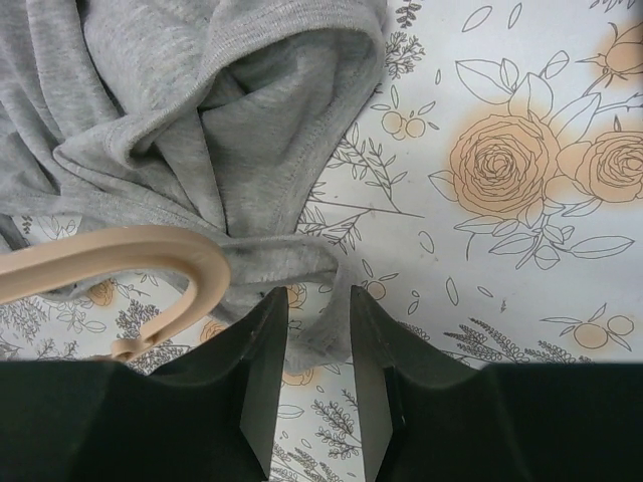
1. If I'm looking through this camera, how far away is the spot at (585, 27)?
Approx. 0.140 m.
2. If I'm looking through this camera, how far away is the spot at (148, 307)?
Approx. 0.248 m.
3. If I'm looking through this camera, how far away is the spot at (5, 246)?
Approx. 0.286 m.
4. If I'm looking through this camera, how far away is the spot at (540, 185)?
Approx. 0.154 m.
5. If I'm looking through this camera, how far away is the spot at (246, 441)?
Approx. 0.070 m.
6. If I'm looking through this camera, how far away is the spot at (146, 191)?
Approx. 0.199 m.
